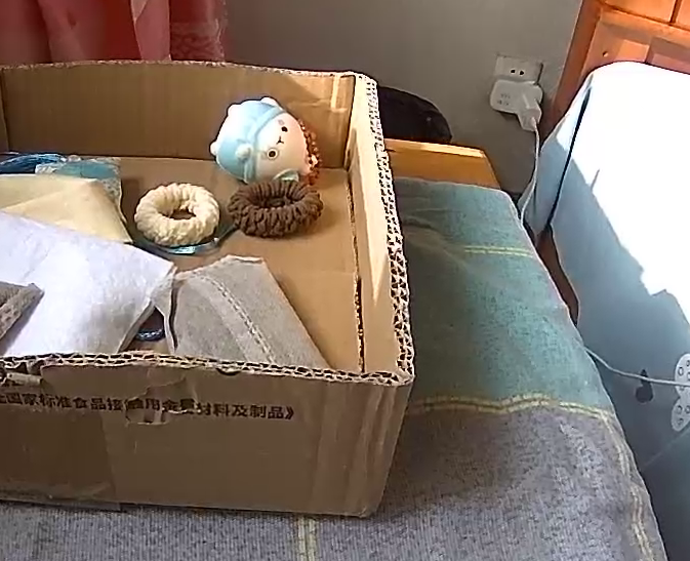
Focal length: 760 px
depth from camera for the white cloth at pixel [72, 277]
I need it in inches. 12.2
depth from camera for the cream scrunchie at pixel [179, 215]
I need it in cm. 39.6
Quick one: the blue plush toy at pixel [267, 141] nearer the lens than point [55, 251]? no
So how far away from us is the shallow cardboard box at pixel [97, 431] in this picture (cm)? 23.7
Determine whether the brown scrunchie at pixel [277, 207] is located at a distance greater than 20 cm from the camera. yes
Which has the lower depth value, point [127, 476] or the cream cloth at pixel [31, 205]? point [127, 476]
